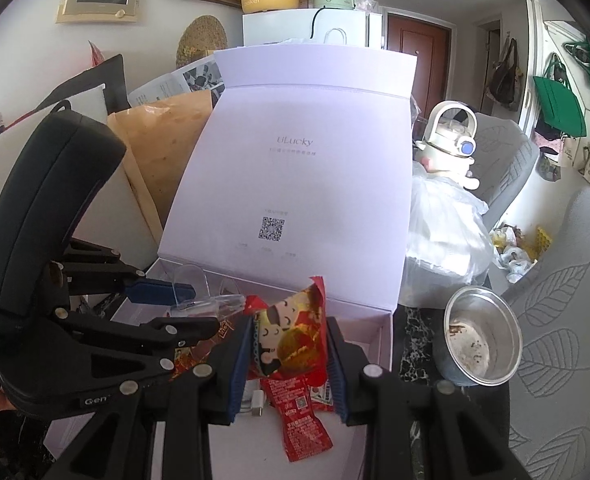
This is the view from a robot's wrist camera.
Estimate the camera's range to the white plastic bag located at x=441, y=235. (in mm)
190
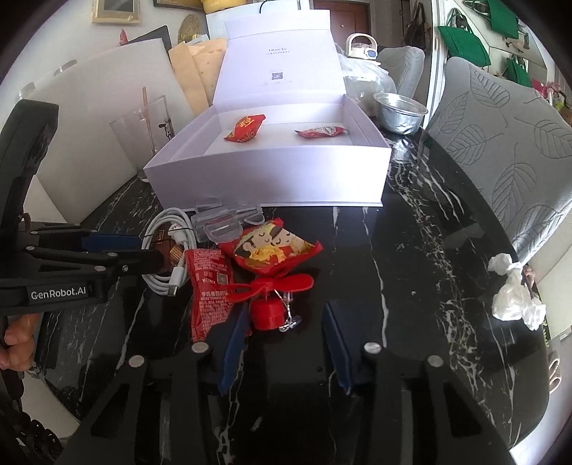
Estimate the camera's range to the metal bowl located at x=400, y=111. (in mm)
253
